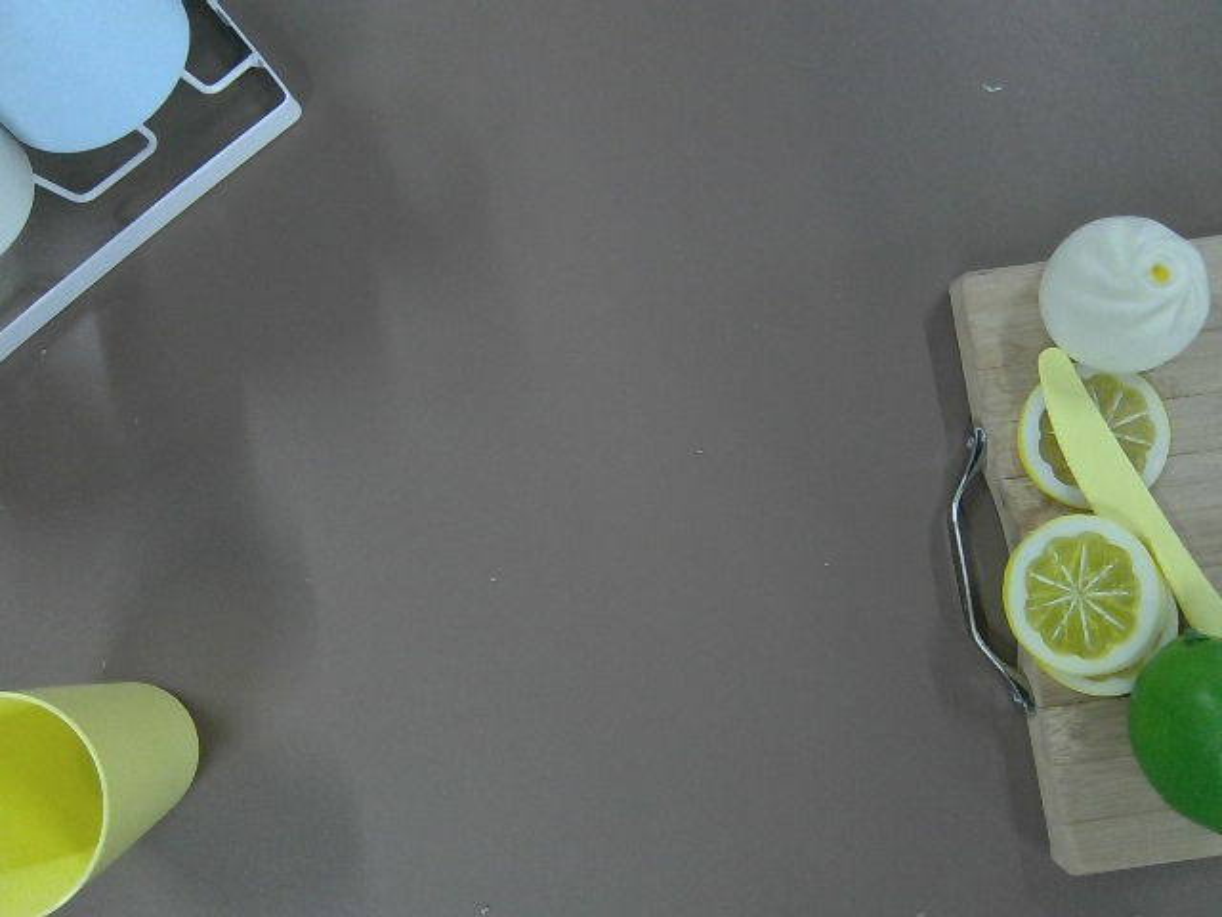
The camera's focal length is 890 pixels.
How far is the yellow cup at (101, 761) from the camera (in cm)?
32.2
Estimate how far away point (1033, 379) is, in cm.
35.0
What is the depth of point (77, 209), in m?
0.38
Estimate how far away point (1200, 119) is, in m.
0.37
